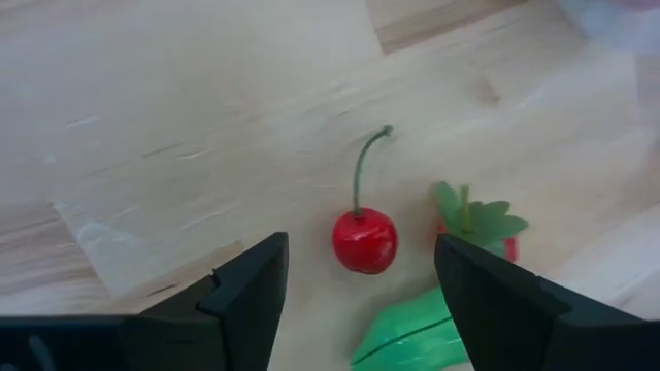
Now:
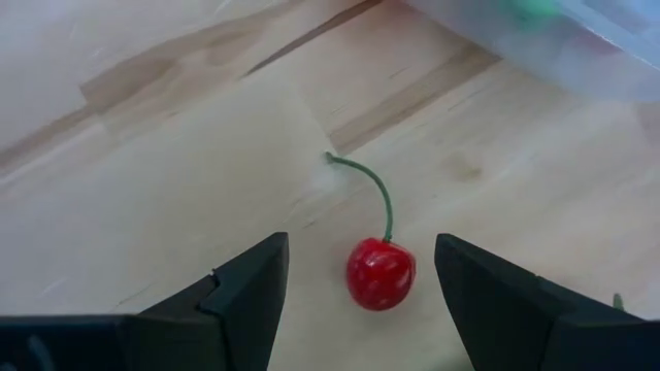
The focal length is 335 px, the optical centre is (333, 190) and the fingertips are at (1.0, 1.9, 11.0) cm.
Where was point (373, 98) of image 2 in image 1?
[421, 4]
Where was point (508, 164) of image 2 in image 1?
[524, 97]
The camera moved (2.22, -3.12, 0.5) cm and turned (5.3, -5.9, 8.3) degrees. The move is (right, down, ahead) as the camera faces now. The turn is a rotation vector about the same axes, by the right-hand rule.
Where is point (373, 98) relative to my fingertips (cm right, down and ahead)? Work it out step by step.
In image 1: (421, 4)
Lens distortion: small
Corrected for the turn = (421, 4) rotated by (-5.3, 5.9, -8.3) degrees = (428, 25)
Shift in y = 25 - 98 = -73 px
Pixels from centre = 25 - 190 = -165 px
Depth = (focal length * move down - pixels from centre * move ahead) / shift = (335 * (-3.12) - (-165) * 0.5) / (-73) = (-1045.2 - (-82.5)) / (-73) = -962.7 / (-73) = 13.2 cm
Right of the camera = (x - centre x) * depth / focal length = (373 - 333) * 13.2 / 335 = 1.6 cm
Down from the camera = (y - centre y) * depth / focal length = (98 - 190) * 13.2 / 335 = -3.6 cm
From the fingertips = (right, down, depth) - fingertips = (1.6, -3.6, 13.2) - (1.0, 1.9, 11.0) = (0.6, -5.5, 2.2) cm
Is that point where the fingertips would close? no
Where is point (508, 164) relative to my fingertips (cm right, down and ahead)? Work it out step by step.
In image 1: (524, 97)
Lens distortion: small
Corrected for the turn = (524, 97) rotated by (-5.3, 5.9, -8.3) degrees = (553, 95)
Shift in y = 95 - 164 = -69 px
Pixels from centre = 95 - 190 = -95 px
Depth = (focal length * move down - pixels from centre * move ahead) / shift = (335 * (-3.12) - (-95) * 0.5) / (-69) = (-1045.2 - (-47.5)) / (-69) = -997.7 / (-69) = 14.5 cm
Right of the camera = (x - centre x) * depth / focal length = (508 - 333) * 14.5 / 335 = 7.6 cm
Down from the camera = (y - centre y) * depth / focal length = (164 - 190) * 14.5 / 335 = -1.1 cm
From the fingertips = (right, down, depth) - fingertips = (7.6, -1.1, 14.5) - (1.0, 1.9, 11.0) = (6.6, -3.0, 3.5) cm
Is that point where the fingertips would close? no
